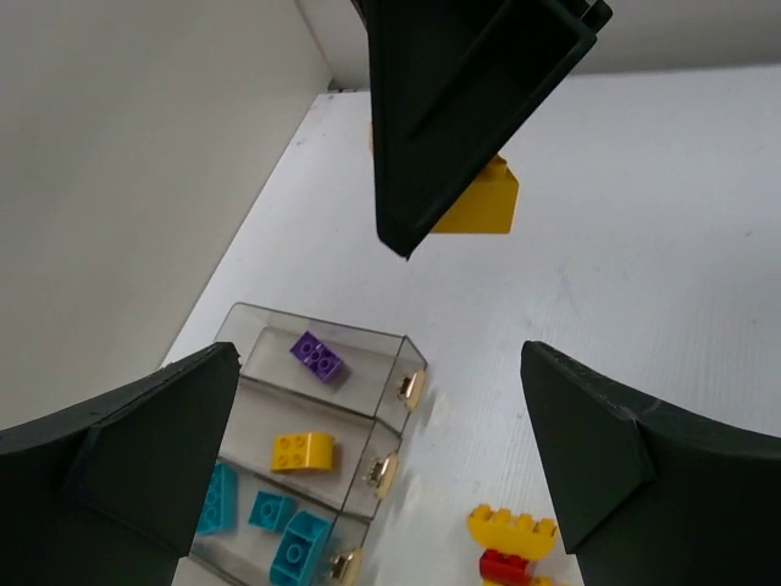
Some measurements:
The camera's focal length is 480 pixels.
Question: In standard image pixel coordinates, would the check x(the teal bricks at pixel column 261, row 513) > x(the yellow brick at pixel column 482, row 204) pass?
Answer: no

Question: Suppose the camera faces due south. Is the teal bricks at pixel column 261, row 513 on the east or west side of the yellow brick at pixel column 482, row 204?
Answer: east

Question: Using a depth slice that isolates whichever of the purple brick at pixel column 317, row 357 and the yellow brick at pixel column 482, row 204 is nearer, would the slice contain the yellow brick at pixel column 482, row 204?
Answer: yes

